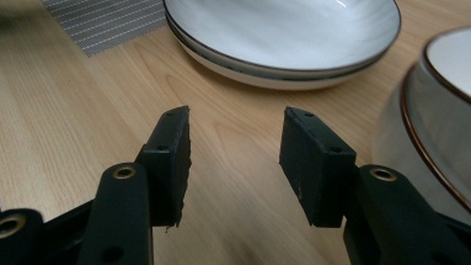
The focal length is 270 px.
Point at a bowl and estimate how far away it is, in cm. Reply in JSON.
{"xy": [290, 24], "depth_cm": 24.0}
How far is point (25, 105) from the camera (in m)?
0.19
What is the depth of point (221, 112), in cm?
18.5
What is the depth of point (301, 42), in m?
0.22
